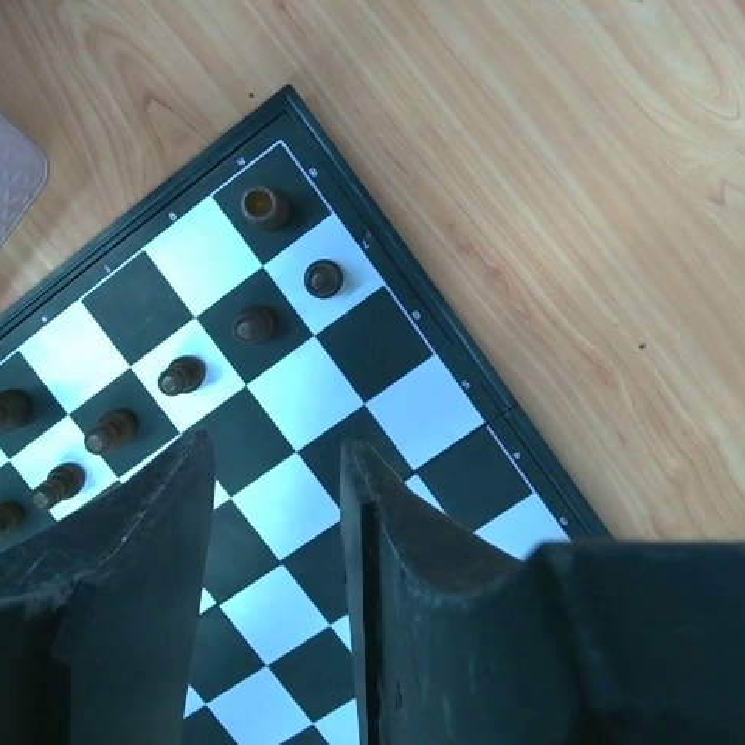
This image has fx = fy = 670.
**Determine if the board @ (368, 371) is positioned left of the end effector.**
no

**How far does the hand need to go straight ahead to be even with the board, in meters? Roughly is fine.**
0.09 meters

